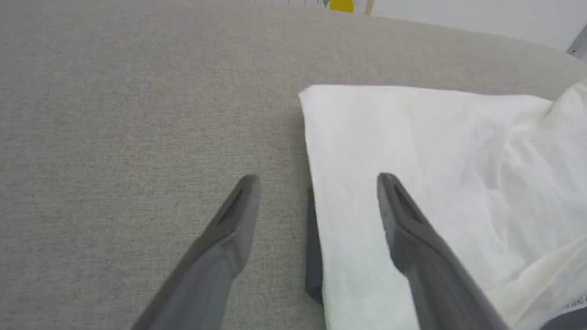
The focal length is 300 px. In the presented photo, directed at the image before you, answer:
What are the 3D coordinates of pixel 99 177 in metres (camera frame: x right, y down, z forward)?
(-0.123, 0.008, 0.195)

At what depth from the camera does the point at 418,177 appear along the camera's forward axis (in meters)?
0.206

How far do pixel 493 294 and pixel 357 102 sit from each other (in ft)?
0.514

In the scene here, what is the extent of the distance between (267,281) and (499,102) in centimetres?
26.6

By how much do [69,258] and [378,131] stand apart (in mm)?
207

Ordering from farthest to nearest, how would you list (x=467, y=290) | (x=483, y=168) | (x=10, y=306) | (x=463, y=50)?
1. (x=463, y=50)
2. (x=483, y=168)
3. (x=10, y=306)
4. (x=467, y=290)

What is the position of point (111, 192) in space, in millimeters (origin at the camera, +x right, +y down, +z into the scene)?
(-113, 17, 191)

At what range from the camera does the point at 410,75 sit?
0.327 metres

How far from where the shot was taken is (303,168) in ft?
0.730

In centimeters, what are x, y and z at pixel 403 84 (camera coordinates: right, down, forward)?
(11.7, -8.6, 31.3)

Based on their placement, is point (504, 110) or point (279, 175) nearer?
point (279, 175)

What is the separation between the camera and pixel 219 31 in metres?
0.334

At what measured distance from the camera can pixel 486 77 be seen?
364mm

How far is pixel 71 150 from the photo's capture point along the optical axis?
0.666 ft

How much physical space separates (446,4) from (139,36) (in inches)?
48.01

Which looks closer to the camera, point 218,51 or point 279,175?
point 279,175

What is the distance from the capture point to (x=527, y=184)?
217 mm

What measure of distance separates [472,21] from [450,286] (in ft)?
4.798

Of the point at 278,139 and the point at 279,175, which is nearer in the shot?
the point at 279,175

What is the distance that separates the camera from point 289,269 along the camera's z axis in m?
0.178

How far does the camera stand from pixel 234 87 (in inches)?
10.58

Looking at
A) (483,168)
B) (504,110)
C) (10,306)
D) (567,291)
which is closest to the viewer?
(10,306)

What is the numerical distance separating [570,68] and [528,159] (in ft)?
1.272
